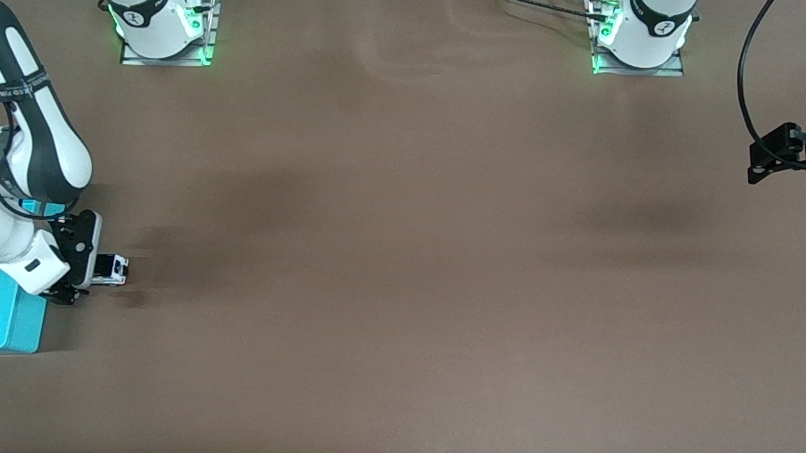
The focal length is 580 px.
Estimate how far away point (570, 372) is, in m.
1.039
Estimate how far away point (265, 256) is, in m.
1.113
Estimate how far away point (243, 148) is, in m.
1.184
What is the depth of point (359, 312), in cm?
107.5
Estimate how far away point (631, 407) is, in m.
1.019
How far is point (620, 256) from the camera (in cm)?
111.0
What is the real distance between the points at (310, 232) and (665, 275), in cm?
68.0
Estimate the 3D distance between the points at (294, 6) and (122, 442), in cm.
95.9
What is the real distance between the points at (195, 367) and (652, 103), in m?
1.047
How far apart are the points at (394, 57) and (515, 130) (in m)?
0.303
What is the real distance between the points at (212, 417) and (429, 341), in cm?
40.4
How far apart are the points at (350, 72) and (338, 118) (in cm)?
10.5
